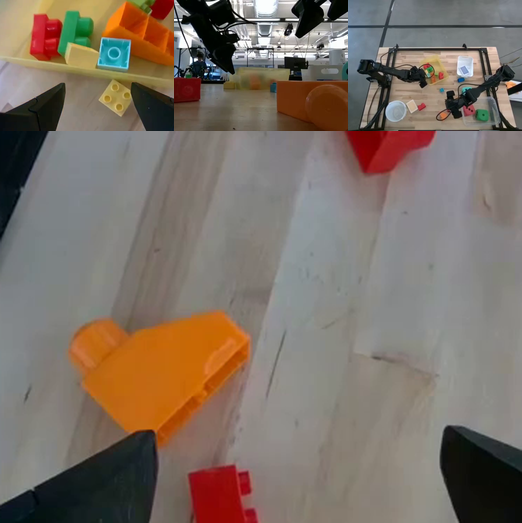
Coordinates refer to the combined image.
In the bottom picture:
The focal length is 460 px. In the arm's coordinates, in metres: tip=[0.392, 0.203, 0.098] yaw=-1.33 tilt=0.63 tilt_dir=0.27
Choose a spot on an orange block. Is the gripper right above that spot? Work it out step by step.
Orange block: pixel (161, 368)
Spot straight below the gripper: (295, 477)
Gap right in the image: about -0.056 m
Gap up in the image: about 0.041 m
Image right, in the arm's axes = (cos(yaw), sin(yaw)) = (cos(-1.33), sin(-1.33)) = (0.238, -0.971)
Image up, in the arm's axes = (-sin(yaw), cos(yaw)) = (0.971, 0.238)
Move = gap right * image right + gap up * image up = -0.056 * (0.238, -0.971) + 0.041 * (0.971, 0.238) = (0.026, 0.064) m
New position = tip + move = (0.392, 0.203) + (0.026, 0.064) = (0.418, 0.267) m
Distance to move = sqrt(0.026^2 + 0.064^2) = 0.069 m
Lined up (within 0.02 m)? 0.069 >= 0.02, so no
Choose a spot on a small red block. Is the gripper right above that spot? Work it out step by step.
Small red block: pixel (223, 508)
Spot straight below the gripper: (295, 477)
Gap right in the image: about -0.029 m
Gap up in the image: about -0.013 m
Image right, in the arm's axes = (cos(yaw), sin(yaw)) = (cos(-1.33), sin(-1.33)) = (0.238, -0.971)
Image up, in the arm's axes = (-sin(yaw), cos(yaw)) = (0.971, 0.238)
Move = gap right * image right + gap up * image up = -0.029 * (0.238, -0.971) + (-0.013) * (0.971, 0.238) = (-0.020, 0.025) m
New position = tip + move = (0.392, 0.203) + (-0.020, 0.025) = (0.372, 0.228) m
Distance to move = sqrt((-0.020)^2 + 0.025^2) = 0.032 m
Lined up (within 0.02 m)? 0.032 >= 0.02, so no
